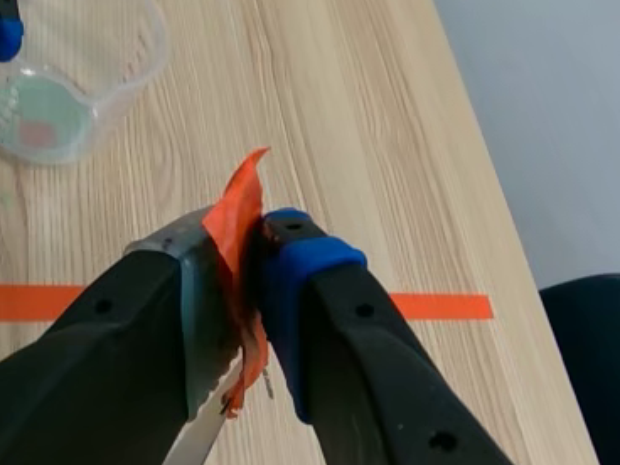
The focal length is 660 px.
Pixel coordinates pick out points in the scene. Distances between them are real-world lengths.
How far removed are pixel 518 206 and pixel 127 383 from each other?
1131mm

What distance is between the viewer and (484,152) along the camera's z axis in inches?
23.62

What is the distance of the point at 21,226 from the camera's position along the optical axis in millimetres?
350

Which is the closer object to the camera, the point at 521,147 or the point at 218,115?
the point at 218,115

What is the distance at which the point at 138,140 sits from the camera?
414mm

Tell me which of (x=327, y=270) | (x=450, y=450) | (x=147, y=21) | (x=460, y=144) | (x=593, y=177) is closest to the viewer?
(x=450, y=450)

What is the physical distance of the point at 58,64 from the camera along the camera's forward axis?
40.5 cm

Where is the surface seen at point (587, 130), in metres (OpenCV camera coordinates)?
(0.421, -0.155, 0.992)

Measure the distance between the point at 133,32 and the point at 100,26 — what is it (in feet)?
0.142

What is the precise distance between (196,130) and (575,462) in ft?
1.186

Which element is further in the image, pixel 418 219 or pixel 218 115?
pixel 418 219

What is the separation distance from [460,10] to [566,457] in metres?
0.665

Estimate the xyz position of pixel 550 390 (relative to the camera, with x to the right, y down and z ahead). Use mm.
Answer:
(183, 120, 503)

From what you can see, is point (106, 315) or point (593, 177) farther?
point (593, 177)

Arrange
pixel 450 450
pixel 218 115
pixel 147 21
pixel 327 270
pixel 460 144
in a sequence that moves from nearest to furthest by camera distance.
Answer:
1. pixel 450 450
2. pixel 327 270
3. pixel 147 21
4. pixel 218 115
5. pixel 460 144

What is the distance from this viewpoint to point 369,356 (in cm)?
8.1

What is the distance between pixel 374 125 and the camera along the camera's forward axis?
1.767ft

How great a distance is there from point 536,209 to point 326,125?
735mm

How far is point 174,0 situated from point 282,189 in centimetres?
16.7

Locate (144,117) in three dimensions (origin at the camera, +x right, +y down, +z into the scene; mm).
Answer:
(-107, -74, 424)

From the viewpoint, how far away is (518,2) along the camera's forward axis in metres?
0.898

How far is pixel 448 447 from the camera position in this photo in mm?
69

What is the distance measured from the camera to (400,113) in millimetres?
562
